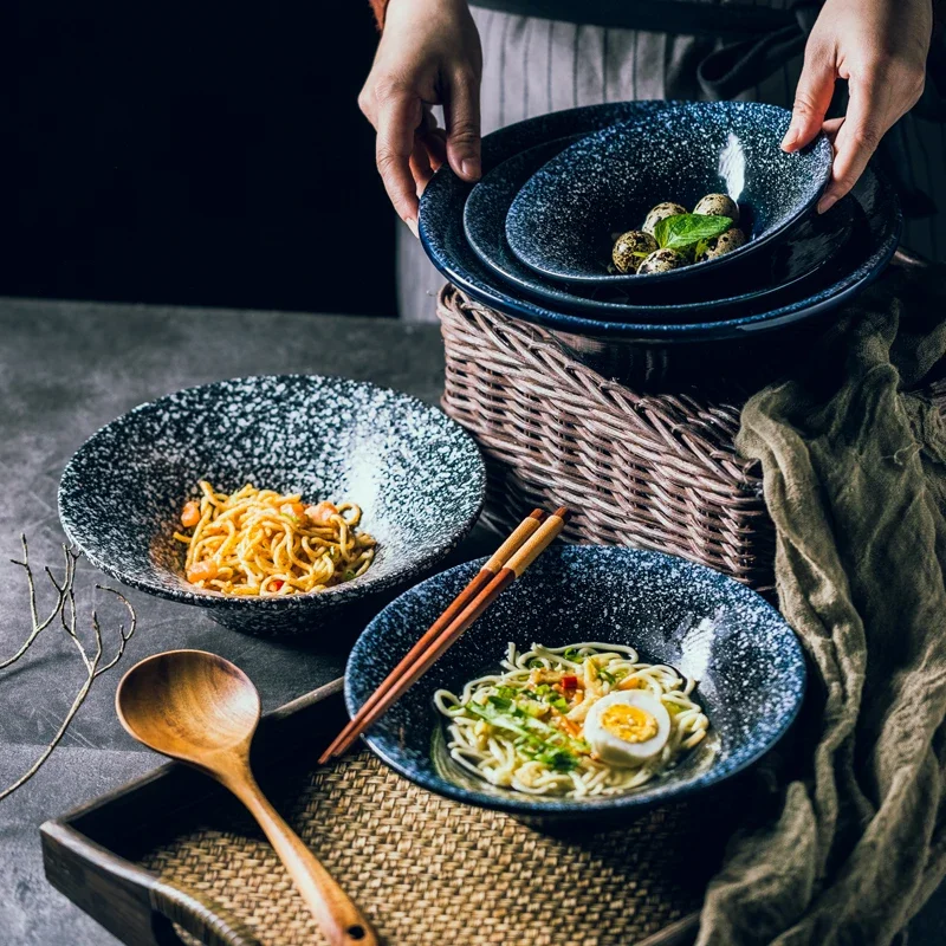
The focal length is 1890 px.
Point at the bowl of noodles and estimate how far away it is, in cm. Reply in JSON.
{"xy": [587, 685], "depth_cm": 105.8}
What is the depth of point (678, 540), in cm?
112.0
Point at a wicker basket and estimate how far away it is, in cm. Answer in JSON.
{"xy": [603, 447], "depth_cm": 113.9}
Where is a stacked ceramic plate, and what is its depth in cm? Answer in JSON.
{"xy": [615, 194], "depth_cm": 121.8}
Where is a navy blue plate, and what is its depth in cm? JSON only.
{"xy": [636, 332], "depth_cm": 105.2}
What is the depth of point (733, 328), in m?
1.046
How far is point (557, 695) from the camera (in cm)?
105.3
